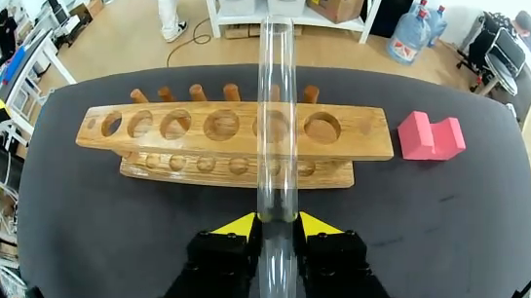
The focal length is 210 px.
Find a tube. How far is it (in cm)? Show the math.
Position in the image: (278, 170)
Edge pixels: (257, 179), (296, 179)
Span in the image = 296 - 257 = 39 px
True span ~ 1.9 cm
Depth = focal length * true span / span in the image = 210 * 1.9 / 39 = 10.2 cm
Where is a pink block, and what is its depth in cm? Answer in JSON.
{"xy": [425, 141], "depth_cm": 17.4}
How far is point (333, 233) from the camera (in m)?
0.08
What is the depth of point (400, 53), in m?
1.30
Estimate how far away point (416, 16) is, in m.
1.05
